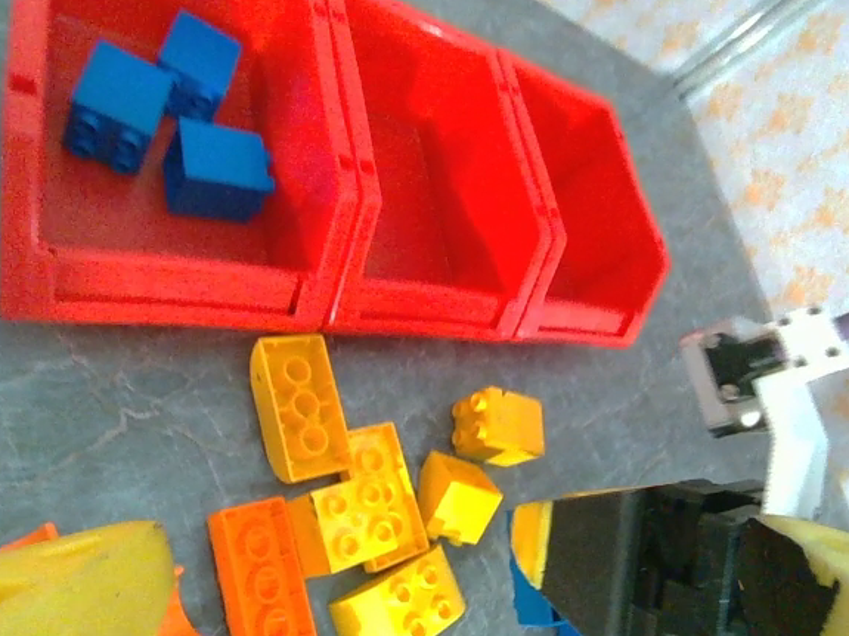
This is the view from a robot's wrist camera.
In a mirror-image copy of the picture, is the blue lego at 120,95 farther left than the yellow lego at 399,611? Format: JSON Answer: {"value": "no"}
Which of the yellow lego at 399,611 or the blue lego at 120,95 would a right-to-left scan of the image pass over second? Format: JSON Answer: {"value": "the blue lego"}
